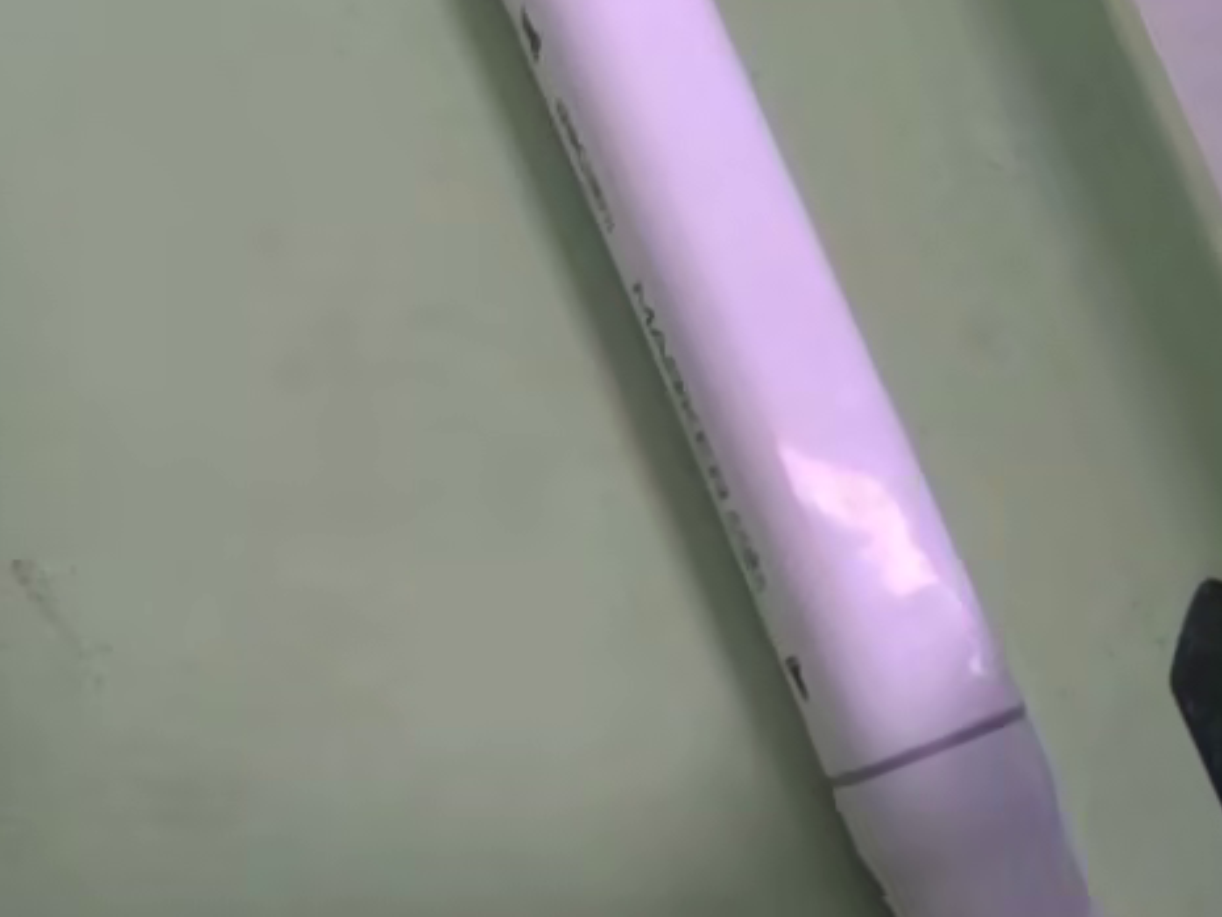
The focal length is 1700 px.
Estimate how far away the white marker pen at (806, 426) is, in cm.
14.3
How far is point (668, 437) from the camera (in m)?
0.156
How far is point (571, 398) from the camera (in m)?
0.156
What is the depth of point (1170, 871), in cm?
15.3
